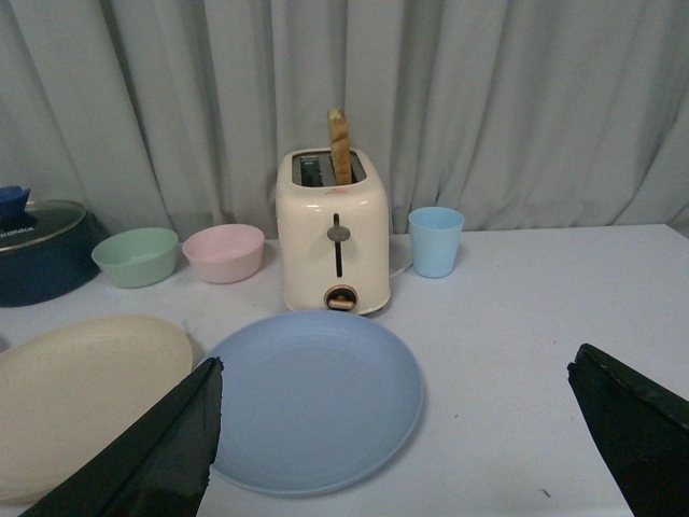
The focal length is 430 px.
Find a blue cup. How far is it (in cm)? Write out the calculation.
Pixel: (429, 220)
Endpoints: (436, 207), (436, 277)
Size in pixels = 277 − 207 = 70 px
True size ≈ 10.5 cm
Distance from the camera = focal length × true size ÷ size in pixels = 430 × 10.5 ÷ 70 = 64.5 cm
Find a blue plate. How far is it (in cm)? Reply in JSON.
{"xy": [324, 387], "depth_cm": 43.6}
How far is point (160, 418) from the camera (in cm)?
7.6
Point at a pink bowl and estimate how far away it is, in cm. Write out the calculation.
Pixel: (226, 264)
Endpoints: (184, 253), (262, 253)
Size in pixels = 262 − 184 = 78 px
True size ≈ 11.5 cm
Distance from the camera = focal length × true size ÷ size in pixels = 430 × 11.5 ÷ 78 = 63.4 cm
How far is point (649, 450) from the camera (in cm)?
7.7
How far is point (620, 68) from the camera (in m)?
0.588
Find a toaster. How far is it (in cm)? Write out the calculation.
Pixel: (334, 226)
Endpoints: (279, 232), (388, 230)
Size in pixels = √((388 − 279)² + (232 − 230)²) = 109 px
True size ≈ 12.4 cm
Distance from the camera = focal length × true size ÷ size in pixels = 430 × 12.4 ÷ 109 = 48.9 cm
